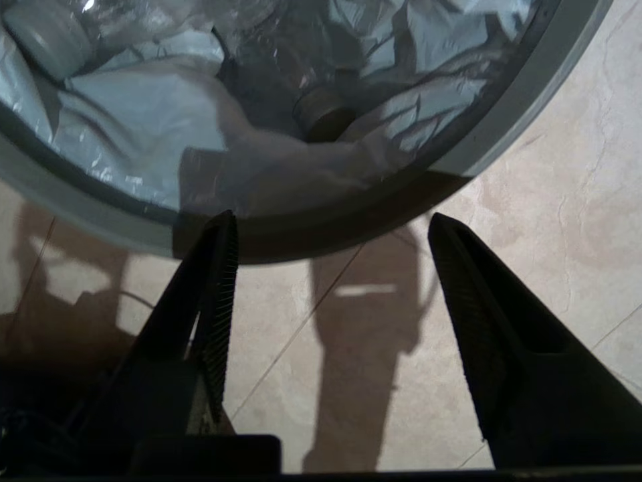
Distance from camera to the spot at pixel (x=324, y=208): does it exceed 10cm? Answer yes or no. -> Yes.
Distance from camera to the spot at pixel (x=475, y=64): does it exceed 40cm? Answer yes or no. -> No.
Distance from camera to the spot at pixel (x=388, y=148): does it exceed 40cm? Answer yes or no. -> No.
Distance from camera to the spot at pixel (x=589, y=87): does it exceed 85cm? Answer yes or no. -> No.
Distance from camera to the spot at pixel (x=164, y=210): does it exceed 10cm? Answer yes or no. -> Yes.
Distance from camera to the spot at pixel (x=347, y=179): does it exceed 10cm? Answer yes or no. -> Yes.
